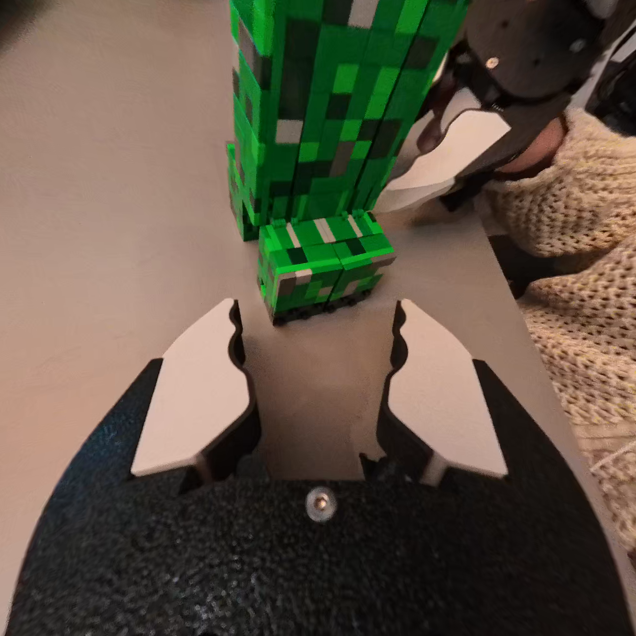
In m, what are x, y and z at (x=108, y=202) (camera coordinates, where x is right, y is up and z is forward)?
(-0.136, 0.075, 0.174)

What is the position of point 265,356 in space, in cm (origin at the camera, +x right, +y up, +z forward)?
(-3.0, -2.2, 15.4)

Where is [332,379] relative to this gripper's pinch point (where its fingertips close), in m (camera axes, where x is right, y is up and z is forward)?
(0.008, -0.045, 0.013)

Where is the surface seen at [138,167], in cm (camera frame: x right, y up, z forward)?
(-12.9, 10.8, 19.2)

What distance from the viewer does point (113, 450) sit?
0.202ft

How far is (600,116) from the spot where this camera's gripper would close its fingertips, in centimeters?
156.9

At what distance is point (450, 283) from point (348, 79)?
0.535 feet

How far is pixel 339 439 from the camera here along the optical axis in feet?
0.471

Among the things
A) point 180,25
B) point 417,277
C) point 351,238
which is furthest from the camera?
point 180,25

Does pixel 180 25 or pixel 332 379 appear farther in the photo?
pixel 180 25

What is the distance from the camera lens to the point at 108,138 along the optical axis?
19.7 centimetres

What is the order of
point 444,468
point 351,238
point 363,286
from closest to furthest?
point 444,468, point 351,238, point 363,286

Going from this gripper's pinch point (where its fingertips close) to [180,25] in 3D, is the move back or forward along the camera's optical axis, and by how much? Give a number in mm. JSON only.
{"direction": "forward", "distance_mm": 141}

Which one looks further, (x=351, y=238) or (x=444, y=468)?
(x=351, y=238)

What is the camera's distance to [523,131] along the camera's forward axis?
0.512 ft

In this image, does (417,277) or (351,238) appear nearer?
(351,238)

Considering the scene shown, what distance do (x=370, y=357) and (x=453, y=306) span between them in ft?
0.277

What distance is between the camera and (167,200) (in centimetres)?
18.5

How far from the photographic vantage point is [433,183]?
167 mm

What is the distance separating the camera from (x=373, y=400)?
15.7 cm

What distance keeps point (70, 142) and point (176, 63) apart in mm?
143

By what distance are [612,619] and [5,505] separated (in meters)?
0.182

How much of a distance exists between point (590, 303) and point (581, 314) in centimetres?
1.1

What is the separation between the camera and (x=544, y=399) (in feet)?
0.602

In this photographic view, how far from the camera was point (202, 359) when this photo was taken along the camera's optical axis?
87 millimetres

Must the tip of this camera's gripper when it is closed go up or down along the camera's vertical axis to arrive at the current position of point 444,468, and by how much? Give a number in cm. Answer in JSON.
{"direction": "down", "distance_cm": 4.3}

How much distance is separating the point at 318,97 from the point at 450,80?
0.502ft
